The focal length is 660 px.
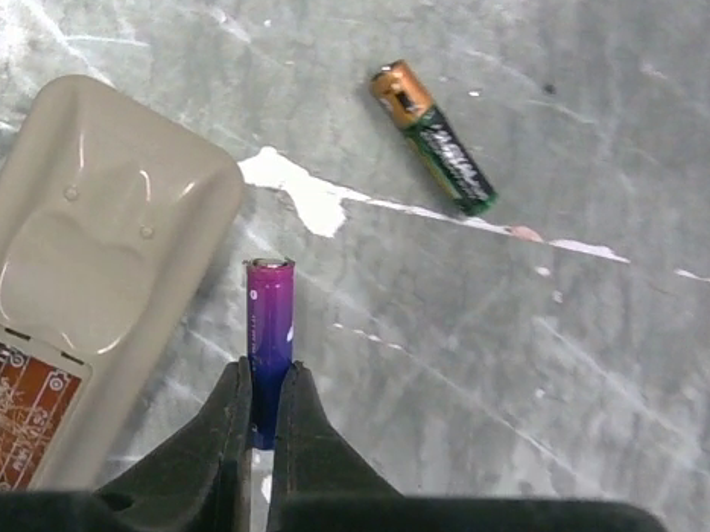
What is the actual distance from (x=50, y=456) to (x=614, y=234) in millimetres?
158

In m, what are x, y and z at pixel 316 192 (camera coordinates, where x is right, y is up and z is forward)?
(-0.010, 0.018, 0.167)

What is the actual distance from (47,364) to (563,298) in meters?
0.136

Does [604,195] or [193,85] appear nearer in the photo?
[193,85]

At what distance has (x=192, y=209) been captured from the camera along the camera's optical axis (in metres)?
0.145

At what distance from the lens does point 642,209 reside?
0.624 feet

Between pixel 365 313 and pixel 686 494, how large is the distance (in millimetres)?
125

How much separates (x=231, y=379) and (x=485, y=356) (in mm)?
83

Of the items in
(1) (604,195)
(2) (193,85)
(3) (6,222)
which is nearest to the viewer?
(3) (6,222)

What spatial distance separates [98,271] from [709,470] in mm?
195

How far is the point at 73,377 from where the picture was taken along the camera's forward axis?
0.142 meters

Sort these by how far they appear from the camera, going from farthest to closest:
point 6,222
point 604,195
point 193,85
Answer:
1. point 604,195
2. point 193,85
3. point 6,222

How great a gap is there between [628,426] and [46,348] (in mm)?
167

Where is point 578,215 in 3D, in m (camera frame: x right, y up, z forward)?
(0.060, 0.014, 0.186)

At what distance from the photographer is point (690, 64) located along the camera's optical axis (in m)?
0.184

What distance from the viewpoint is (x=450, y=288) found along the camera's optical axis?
7.14 inches

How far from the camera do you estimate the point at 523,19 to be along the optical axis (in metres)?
0.171

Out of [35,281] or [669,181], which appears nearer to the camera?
[35,281]

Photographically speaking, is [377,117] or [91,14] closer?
[91,14]

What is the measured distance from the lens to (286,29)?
15.8 cm

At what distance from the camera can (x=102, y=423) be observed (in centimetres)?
15.0

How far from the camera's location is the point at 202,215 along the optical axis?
5.78 inches

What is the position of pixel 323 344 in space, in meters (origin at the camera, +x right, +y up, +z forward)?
(-0.009, -0.021, 0.176)
